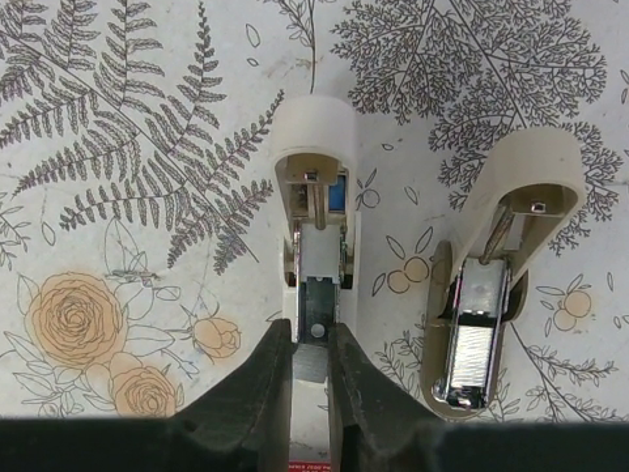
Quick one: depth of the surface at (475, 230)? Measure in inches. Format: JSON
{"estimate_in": 5.6}
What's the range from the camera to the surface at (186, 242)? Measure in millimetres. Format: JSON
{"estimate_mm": 196}
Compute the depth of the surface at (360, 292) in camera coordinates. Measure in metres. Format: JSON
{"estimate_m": 0.192}
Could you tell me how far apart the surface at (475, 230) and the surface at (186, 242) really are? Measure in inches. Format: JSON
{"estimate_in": 4.2}
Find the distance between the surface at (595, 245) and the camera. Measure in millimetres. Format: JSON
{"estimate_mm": 185}
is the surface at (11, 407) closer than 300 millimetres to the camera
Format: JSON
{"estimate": true}
